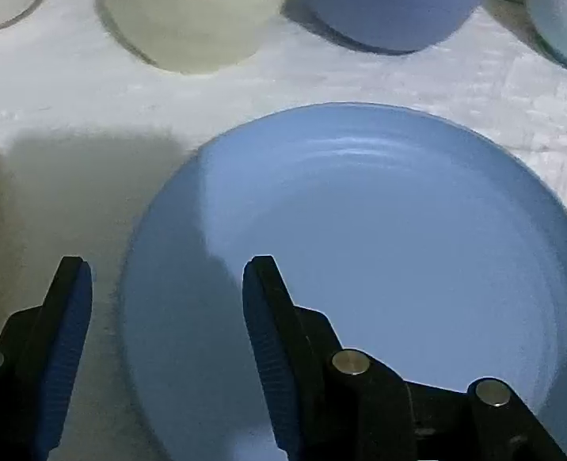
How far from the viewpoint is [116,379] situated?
172mm

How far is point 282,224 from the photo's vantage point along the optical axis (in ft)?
0.697

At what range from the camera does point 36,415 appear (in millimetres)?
67

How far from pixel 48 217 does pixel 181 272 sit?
74mm

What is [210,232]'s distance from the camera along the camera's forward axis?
0.201m

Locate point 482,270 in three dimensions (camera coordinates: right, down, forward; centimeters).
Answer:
(9.1, 2.1, 20.9)

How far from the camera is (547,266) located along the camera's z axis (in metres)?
0.204

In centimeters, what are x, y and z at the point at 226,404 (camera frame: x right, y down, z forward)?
(-1.8, 6.3, 16.8)

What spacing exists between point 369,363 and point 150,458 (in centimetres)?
11.0

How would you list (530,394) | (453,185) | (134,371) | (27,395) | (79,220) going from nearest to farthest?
(27,395)
(134,371)
(530,394)
(79,220)
(453,185)

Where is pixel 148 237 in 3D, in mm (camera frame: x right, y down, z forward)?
(-50, 3, 177)

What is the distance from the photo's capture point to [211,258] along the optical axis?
19.7 cm

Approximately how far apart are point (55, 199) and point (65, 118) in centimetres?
5.7

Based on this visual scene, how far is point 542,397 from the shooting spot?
17.4cm

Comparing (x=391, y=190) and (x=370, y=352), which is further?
(x=391, y=190)

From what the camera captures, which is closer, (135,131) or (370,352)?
(370,352)

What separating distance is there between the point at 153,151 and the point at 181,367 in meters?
0.119

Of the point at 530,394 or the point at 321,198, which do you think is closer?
the point at 530,394

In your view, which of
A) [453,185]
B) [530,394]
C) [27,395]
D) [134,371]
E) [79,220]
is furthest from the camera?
[453,185]

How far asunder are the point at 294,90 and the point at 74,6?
0.179 metres

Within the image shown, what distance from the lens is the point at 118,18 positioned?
248 millimetres

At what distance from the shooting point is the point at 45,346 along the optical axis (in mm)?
80

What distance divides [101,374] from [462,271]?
6.09 inches
